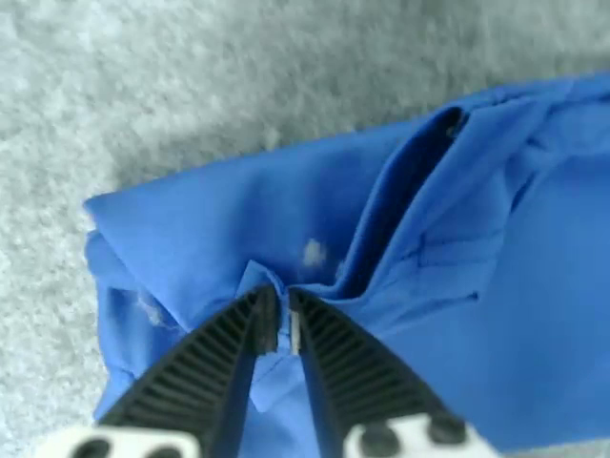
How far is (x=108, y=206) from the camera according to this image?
123 millimetres

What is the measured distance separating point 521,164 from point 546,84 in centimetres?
2.3

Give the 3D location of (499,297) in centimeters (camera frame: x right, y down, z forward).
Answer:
(6.4, 2.2, 14.1)

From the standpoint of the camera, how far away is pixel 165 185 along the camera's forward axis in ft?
0.40

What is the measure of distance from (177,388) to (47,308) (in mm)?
98

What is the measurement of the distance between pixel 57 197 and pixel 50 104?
0.099 ft

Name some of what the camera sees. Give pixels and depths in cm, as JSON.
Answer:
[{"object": "blue shirt", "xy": [457, 287], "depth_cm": 13.6}]

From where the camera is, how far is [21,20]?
0.411 feet

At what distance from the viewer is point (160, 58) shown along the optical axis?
13.0 centimetres

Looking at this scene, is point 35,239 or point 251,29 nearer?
point 251,29

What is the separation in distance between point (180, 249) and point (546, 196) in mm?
112

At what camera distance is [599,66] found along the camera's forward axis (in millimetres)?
130

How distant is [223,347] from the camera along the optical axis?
10.1 centimetres

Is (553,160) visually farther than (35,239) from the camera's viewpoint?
No

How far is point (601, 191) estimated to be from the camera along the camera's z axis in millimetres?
131

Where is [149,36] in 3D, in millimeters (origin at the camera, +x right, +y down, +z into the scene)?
(-46, -57, 128)

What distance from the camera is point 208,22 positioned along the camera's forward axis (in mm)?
127
